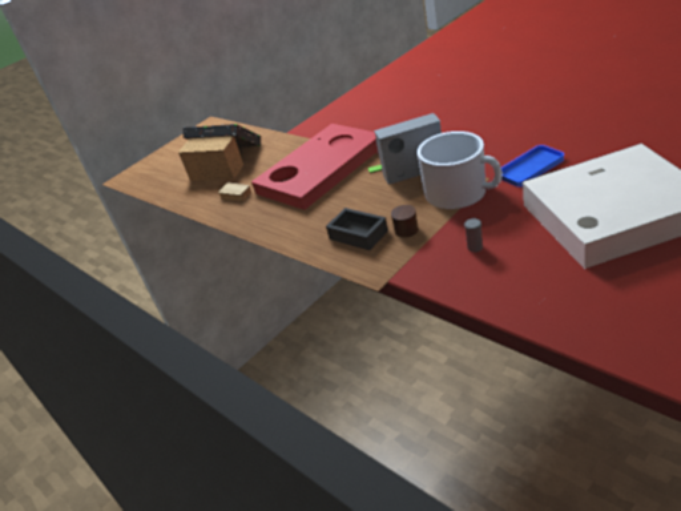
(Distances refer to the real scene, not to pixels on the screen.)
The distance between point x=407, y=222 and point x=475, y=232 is 0.10 m.
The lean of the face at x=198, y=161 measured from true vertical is 0 deg.
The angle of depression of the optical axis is 37 deg.
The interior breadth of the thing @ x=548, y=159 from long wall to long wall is 0.05 m.
